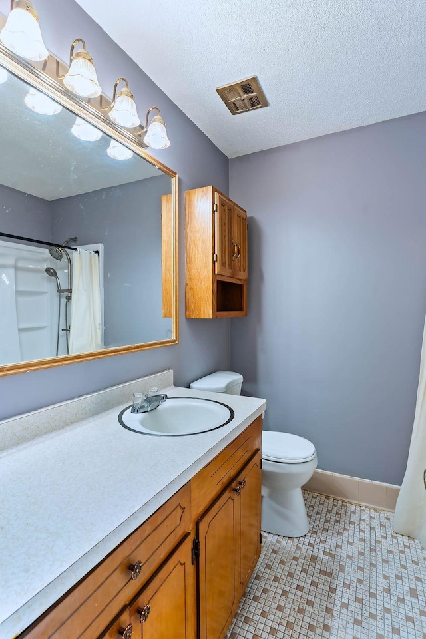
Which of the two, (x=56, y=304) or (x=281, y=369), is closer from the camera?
(x=56, y=304)

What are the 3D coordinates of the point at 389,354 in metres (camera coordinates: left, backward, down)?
(-1.08, -1.98, 0.21)

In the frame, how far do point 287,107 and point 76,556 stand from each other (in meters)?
2.15

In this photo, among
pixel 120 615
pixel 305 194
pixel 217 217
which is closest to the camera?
pixel 120 615

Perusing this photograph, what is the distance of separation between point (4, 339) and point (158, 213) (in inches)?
38.7

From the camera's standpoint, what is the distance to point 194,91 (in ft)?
5.49

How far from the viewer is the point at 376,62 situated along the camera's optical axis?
150 cm

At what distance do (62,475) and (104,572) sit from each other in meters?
0.28

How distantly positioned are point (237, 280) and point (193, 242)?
1.46 ft

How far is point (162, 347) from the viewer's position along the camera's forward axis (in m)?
1.69

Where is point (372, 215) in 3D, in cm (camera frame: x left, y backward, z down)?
(-99, -200, -64)

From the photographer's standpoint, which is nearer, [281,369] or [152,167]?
[152,167]

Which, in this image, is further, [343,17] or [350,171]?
[350,171]

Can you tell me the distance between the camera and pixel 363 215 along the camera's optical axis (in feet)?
6.64

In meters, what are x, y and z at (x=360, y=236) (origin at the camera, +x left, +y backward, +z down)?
(-0.93, -2.03, -0.52)

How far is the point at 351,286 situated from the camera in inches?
81.3

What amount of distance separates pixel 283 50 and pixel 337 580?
7.93 ft

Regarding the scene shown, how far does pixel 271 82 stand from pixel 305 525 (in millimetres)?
2369

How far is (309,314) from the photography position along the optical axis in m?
2.19

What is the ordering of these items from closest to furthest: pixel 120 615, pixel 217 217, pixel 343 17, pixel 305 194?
pixel 120 615, pixel 343 17, pixel 217 217, pixel 305 194

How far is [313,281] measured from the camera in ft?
7.13

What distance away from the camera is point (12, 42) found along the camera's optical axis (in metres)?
0.92

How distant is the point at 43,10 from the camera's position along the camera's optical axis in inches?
41.9
